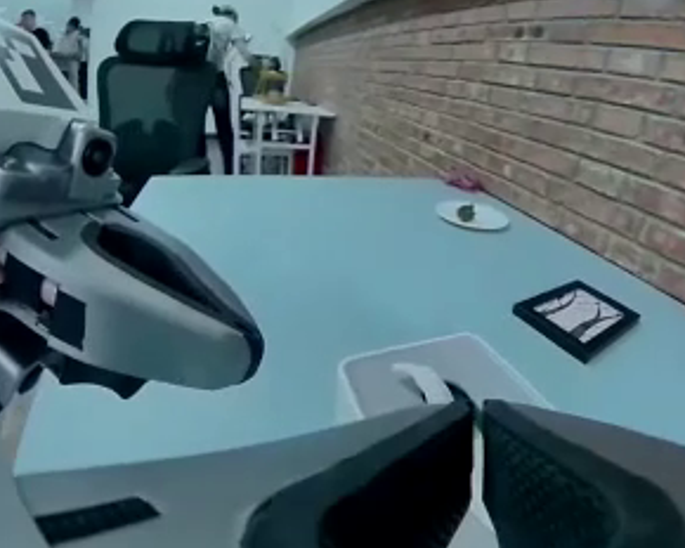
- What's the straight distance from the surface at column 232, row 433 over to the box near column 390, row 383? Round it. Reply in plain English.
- The 3D distance between the surface at column 232, row 433 and the box near column 390, row 383 comes to 5in.
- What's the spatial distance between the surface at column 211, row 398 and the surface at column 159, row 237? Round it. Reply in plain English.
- The actual distance between the surface at column 211, row 398 and the surface at column 159, row 237 is close to 7in.
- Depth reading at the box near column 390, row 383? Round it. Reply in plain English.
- The box near column 390, row 383 lies at roughly 9in from the camera.
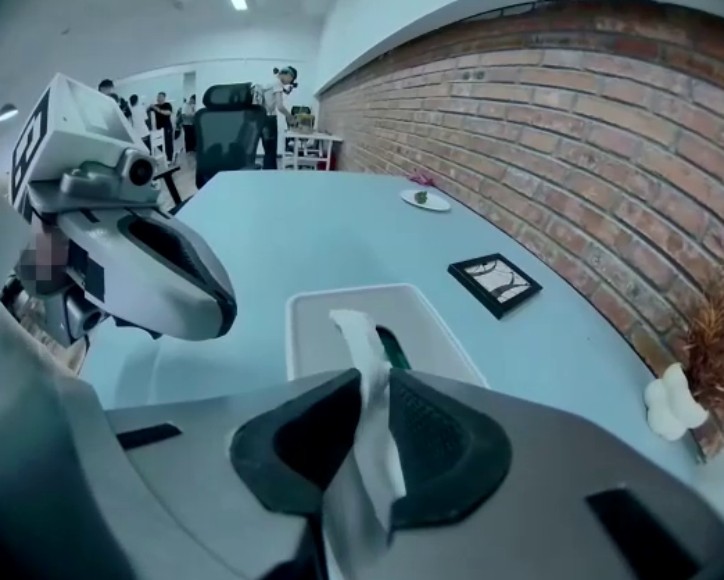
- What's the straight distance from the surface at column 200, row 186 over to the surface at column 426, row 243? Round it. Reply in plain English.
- The 3D distance between the surface at column 200, row 186 and the surface at column 426, row 243 comes to 60in.
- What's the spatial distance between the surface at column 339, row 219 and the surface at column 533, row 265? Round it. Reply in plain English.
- The actual distance between the surface at column 339, row 219 and the surface at column 533, row 265 is close to 18in.
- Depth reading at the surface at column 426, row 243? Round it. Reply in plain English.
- The surface at column 426, row 243 lies at roughly 15in from the camera.
